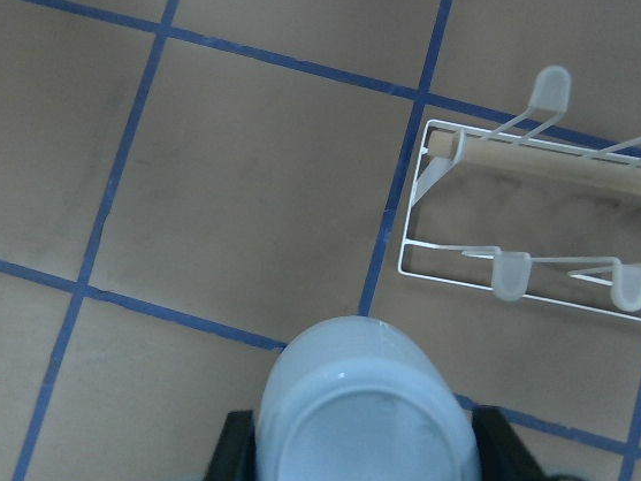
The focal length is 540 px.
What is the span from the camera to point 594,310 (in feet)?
1.43

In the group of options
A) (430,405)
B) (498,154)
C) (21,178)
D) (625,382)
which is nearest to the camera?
(430,405)

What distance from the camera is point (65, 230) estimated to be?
46.6 centimetres

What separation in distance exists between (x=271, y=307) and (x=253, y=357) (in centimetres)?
4.4

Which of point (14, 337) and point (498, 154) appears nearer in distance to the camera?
point (498, 154)

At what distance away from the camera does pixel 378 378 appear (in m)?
0.14

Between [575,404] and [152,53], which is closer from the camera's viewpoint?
[575,404]

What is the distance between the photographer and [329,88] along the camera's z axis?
0.47 m

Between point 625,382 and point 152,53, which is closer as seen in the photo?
point 625,382

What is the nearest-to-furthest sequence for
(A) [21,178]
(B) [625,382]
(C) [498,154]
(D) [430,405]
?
(D) [430,405]
(C) [498,154]
(B) [625,382]
(A) [21,178]

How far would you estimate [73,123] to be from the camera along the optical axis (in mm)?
474

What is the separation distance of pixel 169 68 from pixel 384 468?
0.42 meters

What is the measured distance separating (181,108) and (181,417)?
10.41 inches

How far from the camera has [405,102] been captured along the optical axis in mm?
462

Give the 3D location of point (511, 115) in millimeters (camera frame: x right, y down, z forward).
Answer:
(163, -107, 457)

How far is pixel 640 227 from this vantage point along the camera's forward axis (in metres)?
0.44

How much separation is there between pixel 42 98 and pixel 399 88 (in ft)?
1.04

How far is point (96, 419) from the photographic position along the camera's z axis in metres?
0.45

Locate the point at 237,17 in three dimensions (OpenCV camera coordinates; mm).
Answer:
(-73, -198, 476)

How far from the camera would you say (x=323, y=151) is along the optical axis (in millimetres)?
462

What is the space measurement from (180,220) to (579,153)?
1.125ft

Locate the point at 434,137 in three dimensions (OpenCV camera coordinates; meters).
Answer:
(0.060, -0.054, 0.283)

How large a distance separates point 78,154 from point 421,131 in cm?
30.0
